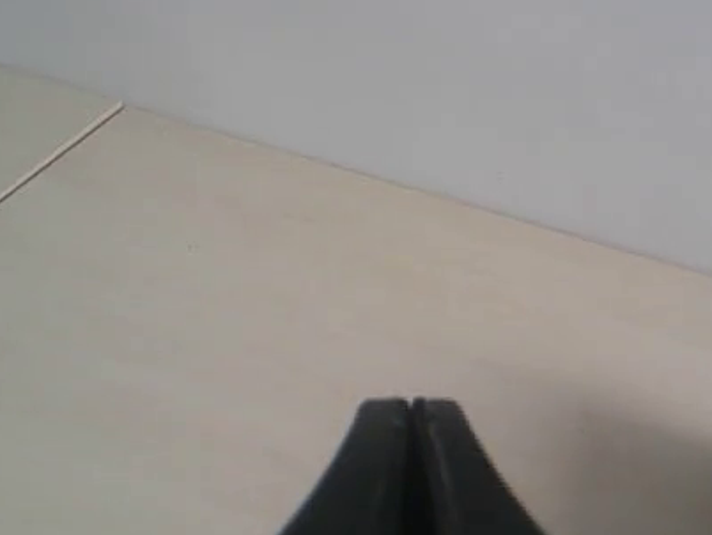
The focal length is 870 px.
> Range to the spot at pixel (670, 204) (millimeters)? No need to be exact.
approx. 723mm
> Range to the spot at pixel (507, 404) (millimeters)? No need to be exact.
approx. 569mm
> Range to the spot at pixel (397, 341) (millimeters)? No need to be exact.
approx. 604mm
